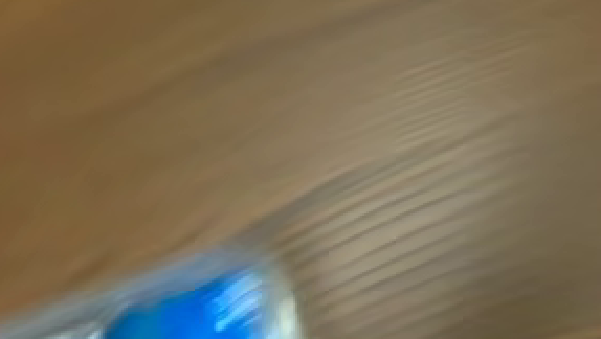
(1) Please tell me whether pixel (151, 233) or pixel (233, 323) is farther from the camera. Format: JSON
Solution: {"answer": "pixel (151, 233)"}
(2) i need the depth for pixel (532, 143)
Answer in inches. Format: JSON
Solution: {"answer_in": 15.0}
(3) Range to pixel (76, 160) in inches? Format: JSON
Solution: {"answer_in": 17.2}
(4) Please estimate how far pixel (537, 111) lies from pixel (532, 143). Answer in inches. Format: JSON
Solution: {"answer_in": 0.7}
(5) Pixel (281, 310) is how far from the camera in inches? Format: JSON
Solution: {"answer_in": 15.6}
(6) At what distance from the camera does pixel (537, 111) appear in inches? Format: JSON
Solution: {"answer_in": 15.1}
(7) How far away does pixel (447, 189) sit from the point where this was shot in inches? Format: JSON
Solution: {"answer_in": 15.3}
